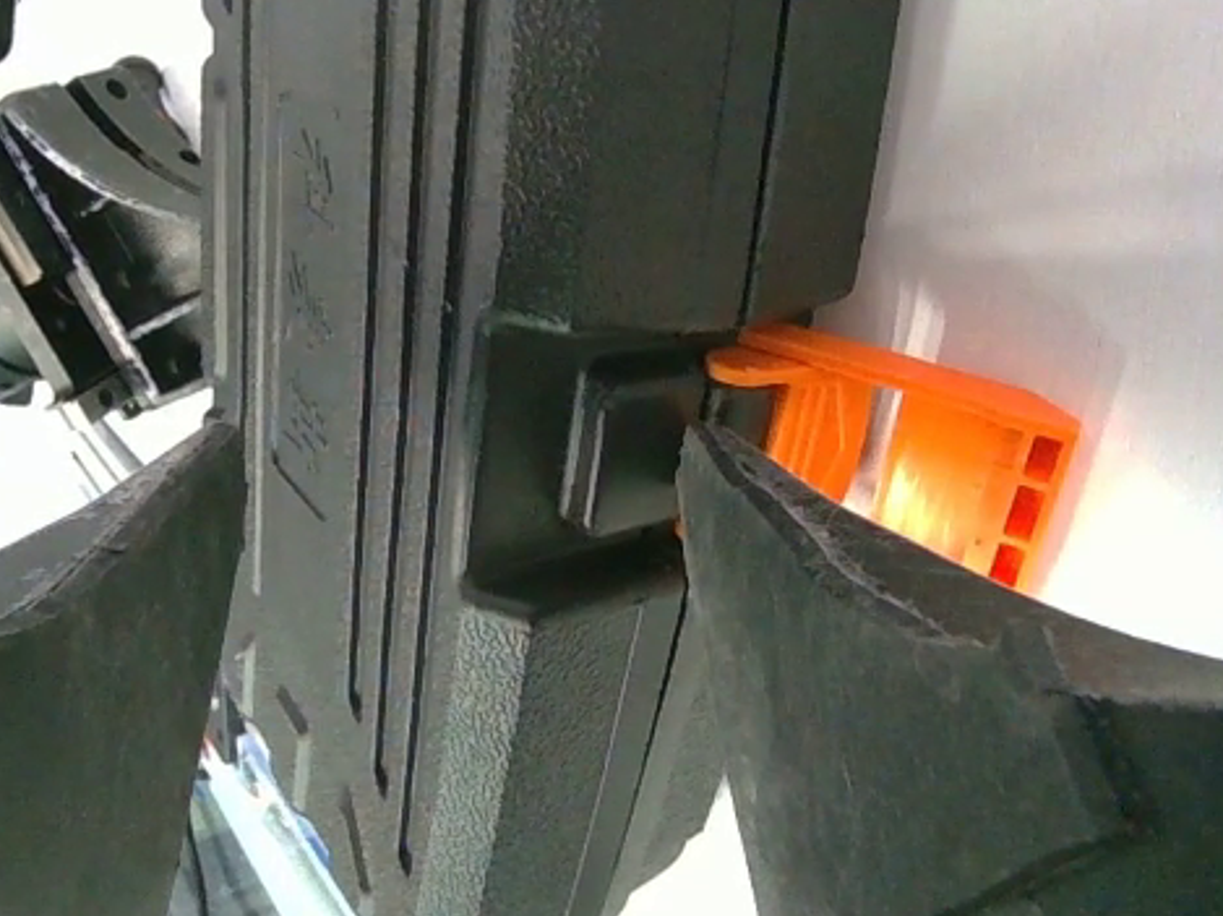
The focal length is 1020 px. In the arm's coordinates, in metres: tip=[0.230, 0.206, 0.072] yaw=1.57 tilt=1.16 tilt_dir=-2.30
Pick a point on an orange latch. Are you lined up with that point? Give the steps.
Orange latch: pixel (976, 458)
Going straight down, the gripper lands at: (459, 440)
Error right in the image ≈ 0.044 m
Error up in the image ≈ 0.001 m
Image right, in the arm's axes = (cos(yaw), sin(yaw)) = (cos(1.57), sin(1.57)) = (0.001, 1.000)
Image up, in the arm's axes = (-sin(yaw), cos(yaw)) = (-1.000, 0.001)
Move = error right * image right + error up * image up = 0.044 * (0.001, 1.000) + 0.001 * (-1.000, 0.001) = (-0.001, 0.044) m
New position = tip + move = (0.230, 0.206) + (-0.001, 0.044) = (0.229, 0.250) m
Distance to move = sqrt((-0.001)^2 + 0.044^2) = 0.044 m
Lined up (within 0.02 m)? 0.044 >= 0.02, so no
